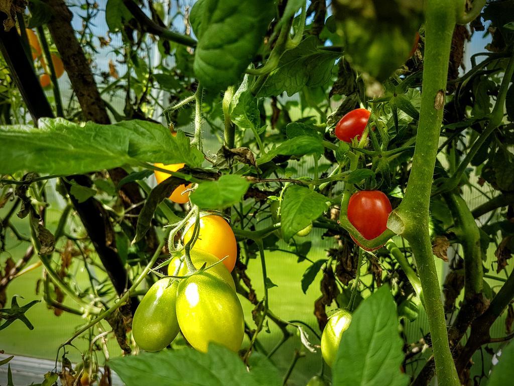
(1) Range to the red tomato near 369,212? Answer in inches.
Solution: 19.2 inches
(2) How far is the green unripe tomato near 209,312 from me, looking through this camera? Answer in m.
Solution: 0.429 meters
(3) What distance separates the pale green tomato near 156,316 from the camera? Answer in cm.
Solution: 45.4 centimeters
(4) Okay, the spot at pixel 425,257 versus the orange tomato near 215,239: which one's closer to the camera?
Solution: the spot at pixel 425,257
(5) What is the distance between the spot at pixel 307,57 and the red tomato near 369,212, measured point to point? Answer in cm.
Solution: 15.0 centimeters
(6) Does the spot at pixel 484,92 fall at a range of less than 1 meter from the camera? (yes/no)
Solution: yes
